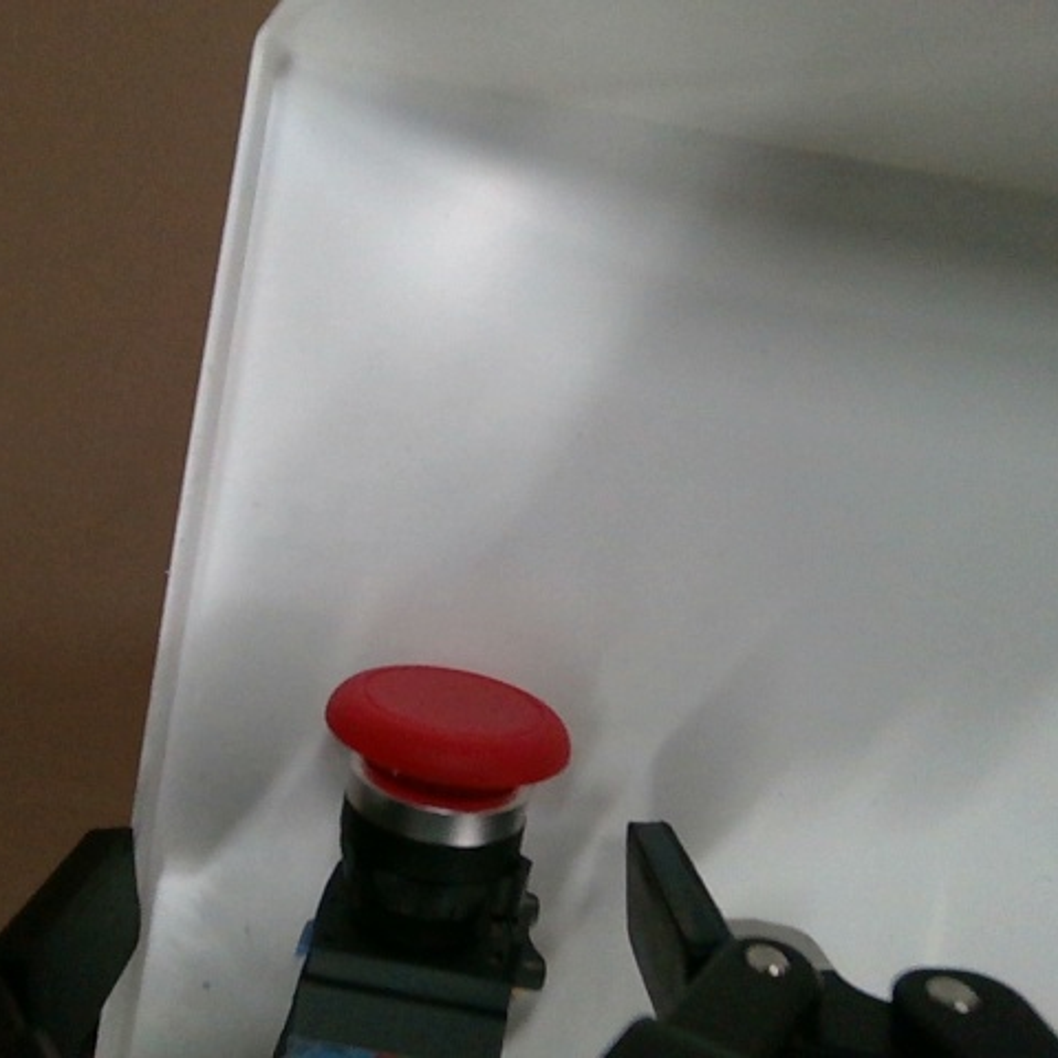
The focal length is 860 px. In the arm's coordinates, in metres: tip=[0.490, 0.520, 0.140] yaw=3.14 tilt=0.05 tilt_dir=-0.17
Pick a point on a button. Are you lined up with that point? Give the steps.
Button: pixel (437, 827)
Spot straight below the gripper: (404, 735)
Offset right in the picture ≈ 0.009 m
Offset up in the picture ≈ -0.023 m
Picture right, in the arm's axes = (cos(yaw), sin(yaw)) = (cos(3.14), sin(3.14)) = (-1.000, 0.002)
Picture up, in the arm's axes = (-sin(yaw), cos(yaw)) = (-0.002, -1.000)
Move = offset right * picture right + offset up * picture up = 0.009 * (-1.000, 0.002) + (-0.023) * (-0.002, -1.000) = (-0.009, 0.023) m
Target = tip + move = (0.490, 0.520) + (-0.009, 0.023) = (0.481, 0.543) m
Length of the move = sqrt((-0.009)^2 + 0.023^2) = 0.025 m
Lined up (within 0.02 m)? 0.025 >= 0.02, so no
